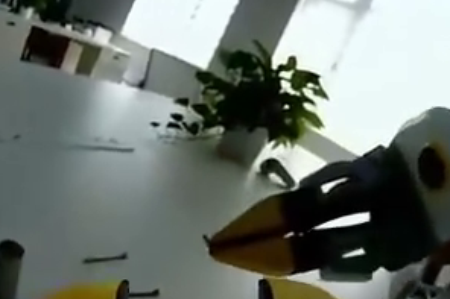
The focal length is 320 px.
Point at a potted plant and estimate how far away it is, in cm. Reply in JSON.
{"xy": [262, 102], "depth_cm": 91.4}
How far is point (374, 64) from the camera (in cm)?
219.5
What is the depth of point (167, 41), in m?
3.697
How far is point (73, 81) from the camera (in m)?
1.007
